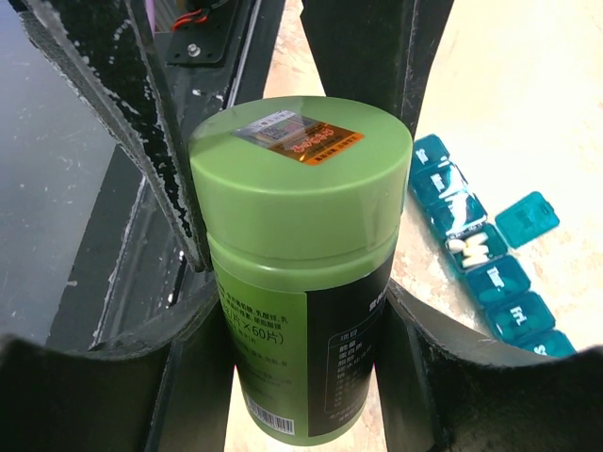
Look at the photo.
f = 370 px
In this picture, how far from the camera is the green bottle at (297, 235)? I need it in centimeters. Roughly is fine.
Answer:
The green bottle at (297, 235) sits about 7 centimeters away.
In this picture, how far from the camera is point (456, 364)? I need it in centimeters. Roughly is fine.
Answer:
Point (456, 364) sits about 6 centimeters away.
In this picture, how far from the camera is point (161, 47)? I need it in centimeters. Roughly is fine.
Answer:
Point (161, 47) sits about 43 centimeters away.
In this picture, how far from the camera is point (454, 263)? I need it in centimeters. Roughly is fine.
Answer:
Point (454, 263) sits about 28 centimeters away.
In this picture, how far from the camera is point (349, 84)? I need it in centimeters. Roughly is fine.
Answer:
Point (349, 84) sits about 10 centimeters away.
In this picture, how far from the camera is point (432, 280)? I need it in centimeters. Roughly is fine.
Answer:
Point (432, 280) sits about 29 centimeters away.
